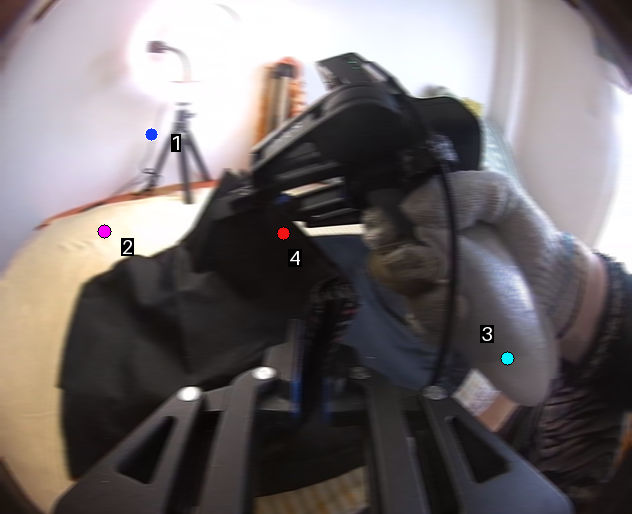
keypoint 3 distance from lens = 7.1cm
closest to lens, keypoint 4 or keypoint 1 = keypoint 4
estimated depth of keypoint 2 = 29.0cm
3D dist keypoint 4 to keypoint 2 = 35.1cm
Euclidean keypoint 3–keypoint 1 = 61.7cm
